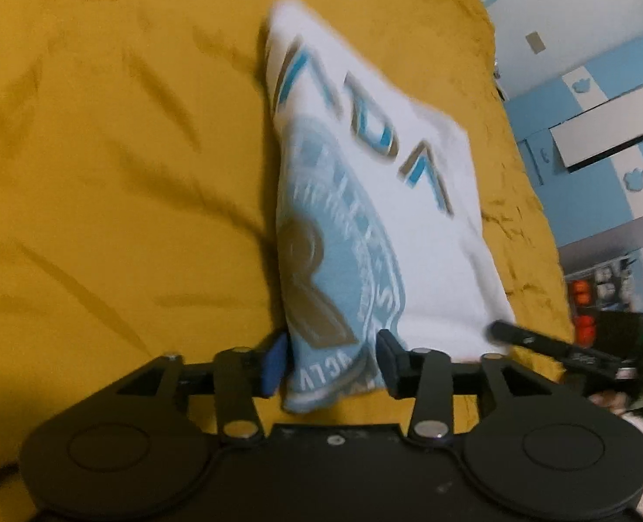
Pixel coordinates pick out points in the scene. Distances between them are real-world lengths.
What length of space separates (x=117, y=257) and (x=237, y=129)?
112 mm

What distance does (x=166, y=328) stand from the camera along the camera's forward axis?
0.426ft

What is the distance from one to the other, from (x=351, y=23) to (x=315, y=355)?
402 millimetres

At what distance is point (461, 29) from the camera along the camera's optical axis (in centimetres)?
96.7

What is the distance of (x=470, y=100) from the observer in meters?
0.571

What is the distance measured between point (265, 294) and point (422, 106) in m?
0.289

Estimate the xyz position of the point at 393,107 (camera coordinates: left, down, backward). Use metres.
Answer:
(-0.069, -0.150, -0.289)

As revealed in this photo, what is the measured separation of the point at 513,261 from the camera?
44.0 centimetres

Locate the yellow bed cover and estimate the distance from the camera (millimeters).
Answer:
[111, 191], 129 millimeters

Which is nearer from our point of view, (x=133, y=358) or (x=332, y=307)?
(x=133, y=358)

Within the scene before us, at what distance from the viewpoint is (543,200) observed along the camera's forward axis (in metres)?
1.549

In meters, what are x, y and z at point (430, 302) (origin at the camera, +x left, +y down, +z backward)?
(-0.077, 0.030, -0.222)

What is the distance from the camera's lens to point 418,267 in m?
0.225

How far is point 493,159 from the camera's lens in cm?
51.7

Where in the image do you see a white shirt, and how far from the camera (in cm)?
(398, 217), 22.9 cm

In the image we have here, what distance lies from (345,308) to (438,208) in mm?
165

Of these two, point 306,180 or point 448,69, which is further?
point 448,69

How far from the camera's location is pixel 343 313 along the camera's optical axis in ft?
0.500

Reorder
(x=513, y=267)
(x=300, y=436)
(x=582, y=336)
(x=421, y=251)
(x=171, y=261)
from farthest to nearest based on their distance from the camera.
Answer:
(x=582, y=336) → (x=513, y=267) → (x=421, y=251) → (x=171, y=261) → (x=300, y=436)
